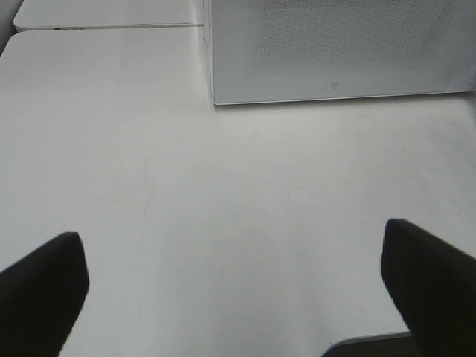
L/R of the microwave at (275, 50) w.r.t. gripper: Right
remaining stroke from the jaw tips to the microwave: 375mm
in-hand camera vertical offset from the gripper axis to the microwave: Up: 40mm
